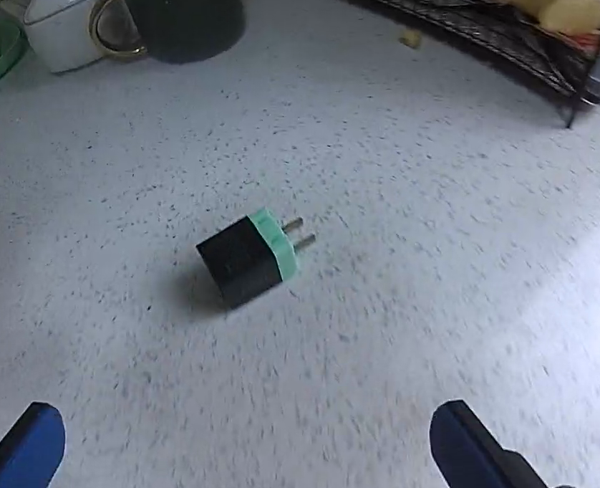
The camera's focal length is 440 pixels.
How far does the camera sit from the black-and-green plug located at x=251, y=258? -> 0.19 metres.
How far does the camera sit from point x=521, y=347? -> 0.18 metres.
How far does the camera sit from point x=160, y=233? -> 0.23 metres.
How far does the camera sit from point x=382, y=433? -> 0.17 metres.
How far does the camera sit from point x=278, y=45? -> 0.32 metres.
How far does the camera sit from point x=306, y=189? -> 0.24 metres.
